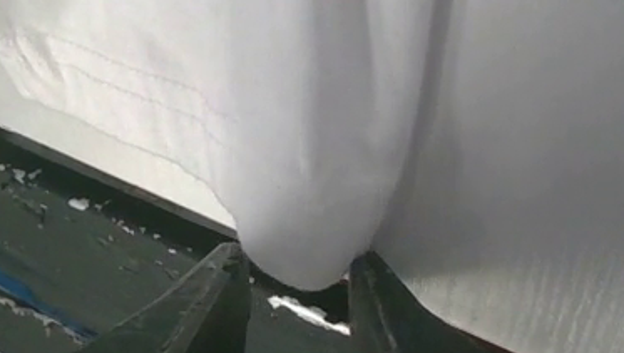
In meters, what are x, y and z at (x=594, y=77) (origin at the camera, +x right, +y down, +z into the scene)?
(0.040, -0.014, 0.099)

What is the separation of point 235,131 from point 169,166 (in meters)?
0.036

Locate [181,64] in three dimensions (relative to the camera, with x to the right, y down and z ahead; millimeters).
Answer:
(-24, -21, 136)

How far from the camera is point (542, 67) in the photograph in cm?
10.3

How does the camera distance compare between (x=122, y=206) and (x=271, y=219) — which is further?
(x=122, y=206)

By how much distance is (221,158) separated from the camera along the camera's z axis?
0.465 feet

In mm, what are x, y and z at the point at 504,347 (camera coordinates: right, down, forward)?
(38, 34, 141)

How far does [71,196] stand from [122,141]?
1.88 inches

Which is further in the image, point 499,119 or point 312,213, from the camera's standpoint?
point 312,213

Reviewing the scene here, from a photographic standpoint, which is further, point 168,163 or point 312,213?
point 168,163

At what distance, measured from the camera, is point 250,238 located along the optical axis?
0.146 metres

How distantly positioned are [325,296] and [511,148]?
0.068 meters

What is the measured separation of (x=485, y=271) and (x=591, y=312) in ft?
0.064

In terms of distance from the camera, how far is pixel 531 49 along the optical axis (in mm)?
101

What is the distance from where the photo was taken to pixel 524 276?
0.419 ft

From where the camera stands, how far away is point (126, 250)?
20.3cm

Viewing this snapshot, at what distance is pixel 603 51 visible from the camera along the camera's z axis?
96 mm

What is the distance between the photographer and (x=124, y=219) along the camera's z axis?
196 millimetres

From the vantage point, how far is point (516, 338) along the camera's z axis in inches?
5.43

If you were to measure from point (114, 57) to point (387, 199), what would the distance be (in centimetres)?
6.3

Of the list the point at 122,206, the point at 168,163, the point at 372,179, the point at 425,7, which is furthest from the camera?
the point at 122,206

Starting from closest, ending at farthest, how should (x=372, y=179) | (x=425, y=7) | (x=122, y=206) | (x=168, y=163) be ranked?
(x=425, y=7)
(x=372, y=179)
(x=168, y=163)
(x=122, y=206)

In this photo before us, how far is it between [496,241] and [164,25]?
72 mm
